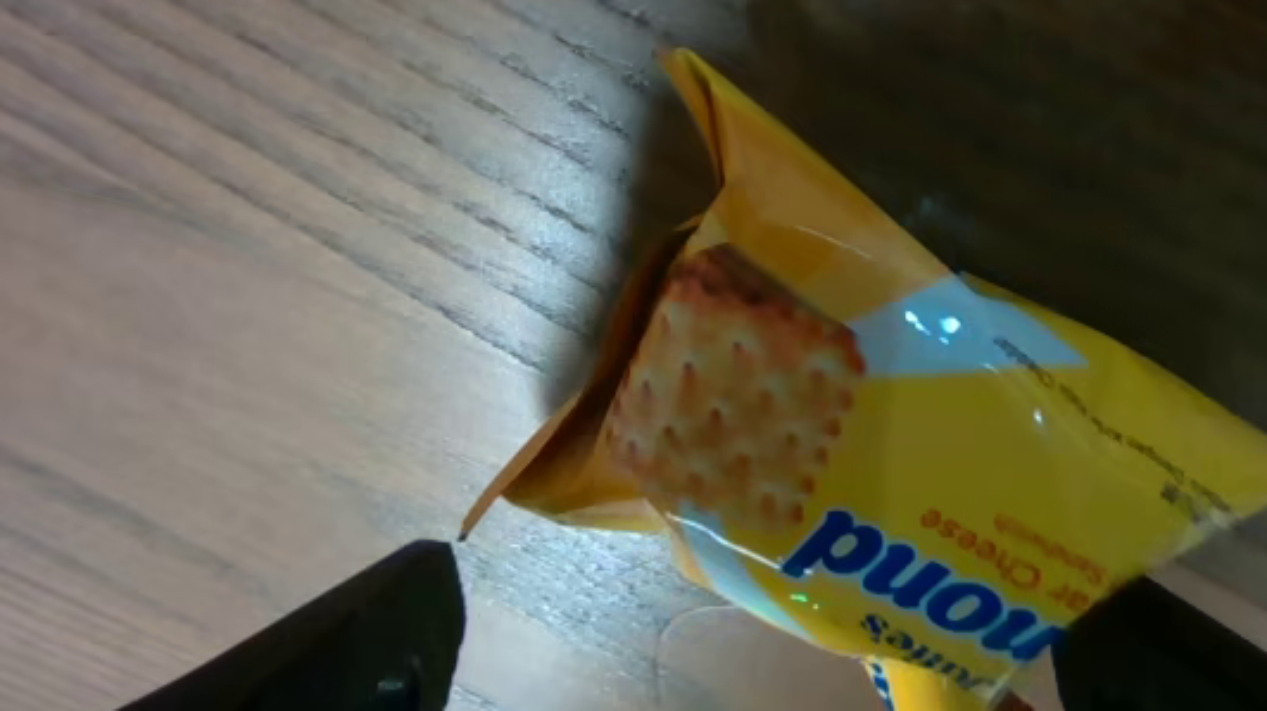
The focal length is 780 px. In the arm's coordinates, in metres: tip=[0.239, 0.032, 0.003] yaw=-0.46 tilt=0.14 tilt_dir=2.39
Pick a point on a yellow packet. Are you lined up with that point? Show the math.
Yellow packet: pixel (918, 464)
Going straight down, the gripper lands at: (761, 502)
Gap right in the picture ~ 0.018 m
Gap up in the picture ~ 0.030 m
Picture right, in the arm's axes = (cos(yaw), sin(yaw)) = (cos(-0.46), sin(-0.46)) = (0.896, -0.444)
Picture up, in the arm's axes = (-sin(yaw), cos(yaw)) = (0.444, 0.896)
Move = gap right * picture right + gap up * picture up = 0.018 * (0.896, -0.444) + 0.030 * (0.444, 0.896) = (0.029, 0.019) m
Target = tip + move = (0.239, 0.032) + (0.029, 0.019) = (0.268, 0.051) m
Length of the move = sqrt(0.029**2 + 0.019**2) = 0.035 m
Lined up (within 0.02 m)? 0.035 >= 0.02, so no
